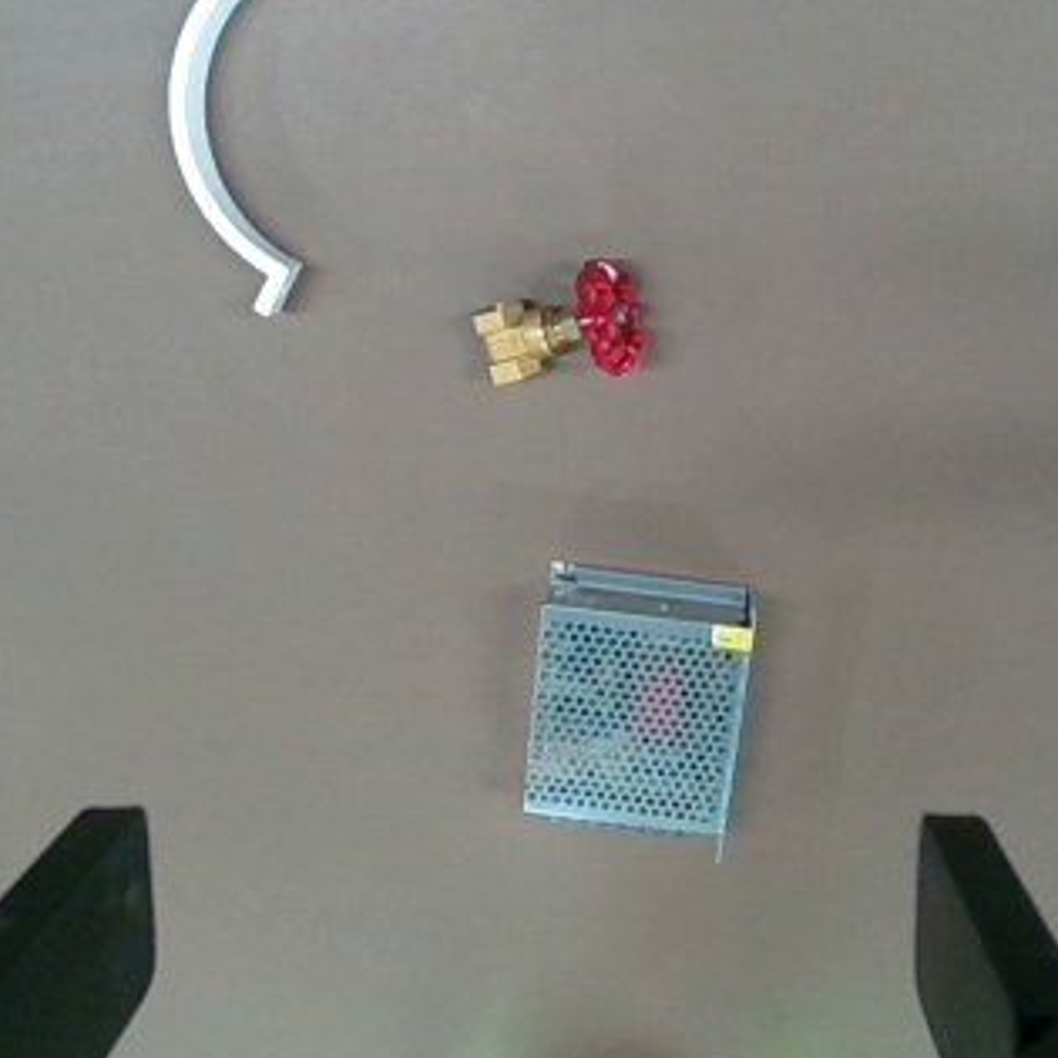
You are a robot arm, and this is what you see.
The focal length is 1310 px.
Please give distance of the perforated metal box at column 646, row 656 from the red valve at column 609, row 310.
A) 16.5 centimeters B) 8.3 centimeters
A
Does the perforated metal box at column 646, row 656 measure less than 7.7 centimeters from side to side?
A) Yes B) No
B
